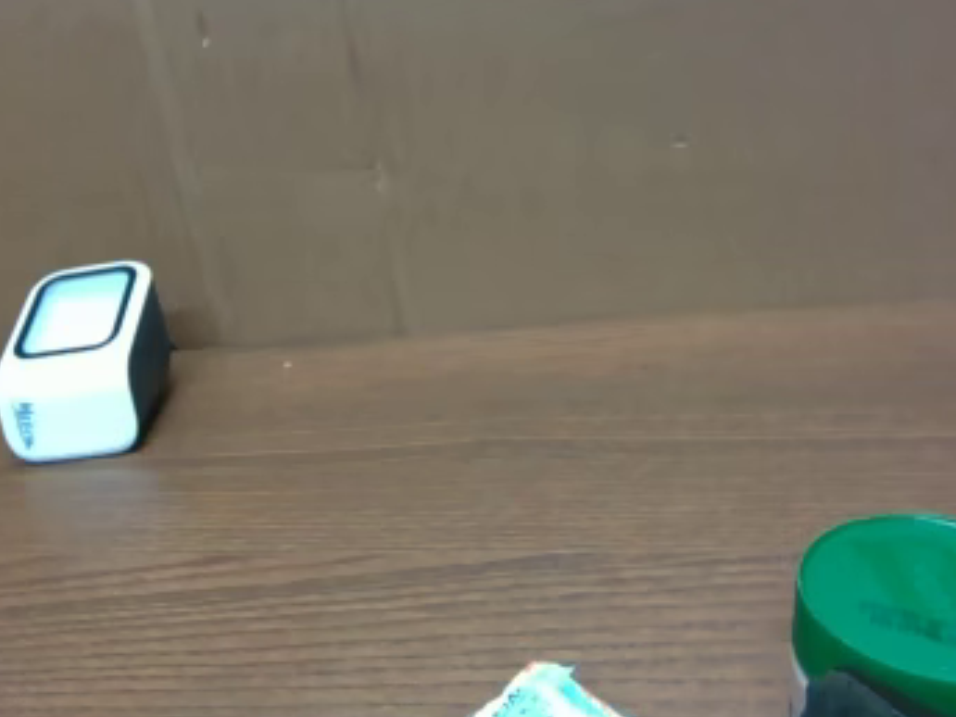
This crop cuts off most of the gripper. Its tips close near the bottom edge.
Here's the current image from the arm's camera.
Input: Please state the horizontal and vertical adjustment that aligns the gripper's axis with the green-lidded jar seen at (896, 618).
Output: Move 130 mm to the right and 77 mm down.
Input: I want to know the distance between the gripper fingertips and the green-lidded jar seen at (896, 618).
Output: I'd put it at 186 mm.
